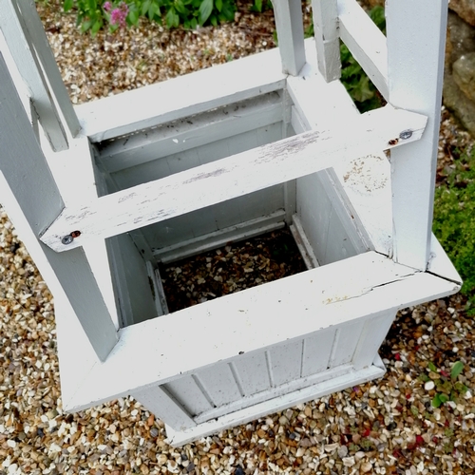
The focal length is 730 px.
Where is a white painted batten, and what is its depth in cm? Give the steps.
Location: (251, 323)
Edge pixels: (63, 389), (456, 283)
Size in pixels = sqrt((456 - 63)^2 + (389 - 283)^2) = 407 px
Actual size: about 47.4 cm
Distance from the camera = focal length * actual size / size in pixels = 730 * 47.4 / 407 = 85.0 cm
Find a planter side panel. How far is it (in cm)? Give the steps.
Location: (279, 369)
Edge pixels: (165, 420), (391, 321)
Size in pixels = sqrt((391 - 165)^2 + (420 - 321)^2) = 247 px
Actual size: about 34.4 cm
Distance from the camera = focal length * actual size / size in pixels = 730 * 34.4 / 247 = 101.7 cm
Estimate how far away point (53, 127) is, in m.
0.95
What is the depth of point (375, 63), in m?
0.74
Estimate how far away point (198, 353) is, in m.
0.85
